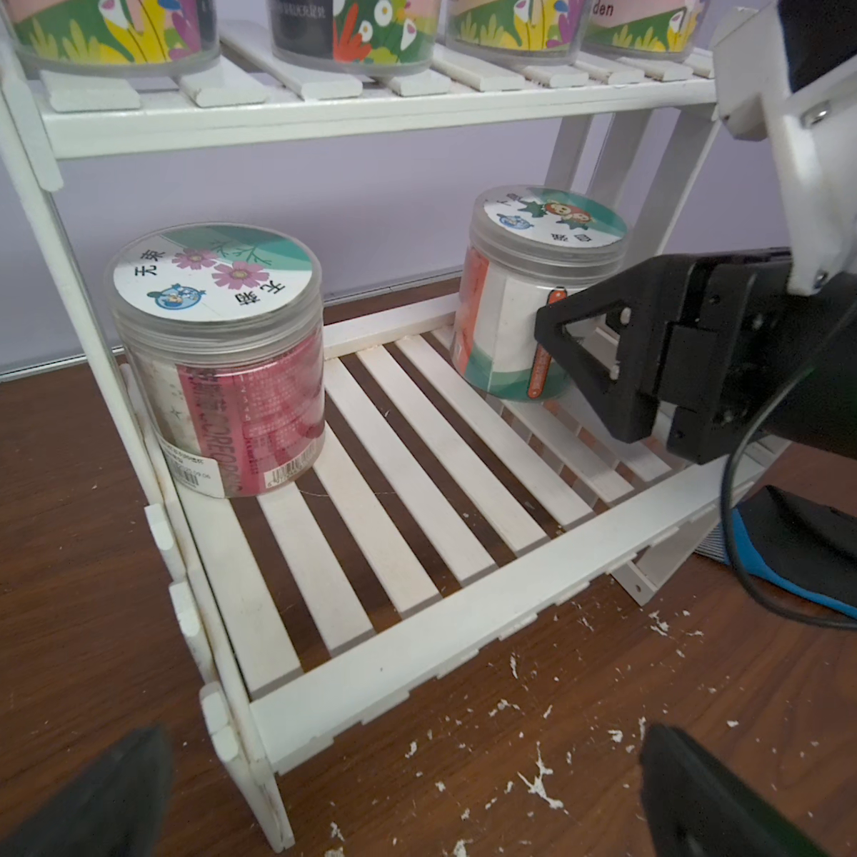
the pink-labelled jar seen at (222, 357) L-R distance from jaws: 2.4in left
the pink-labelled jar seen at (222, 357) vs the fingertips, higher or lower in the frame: higher
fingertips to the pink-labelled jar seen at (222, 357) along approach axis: 4.4in
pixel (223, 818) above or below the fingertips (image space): below
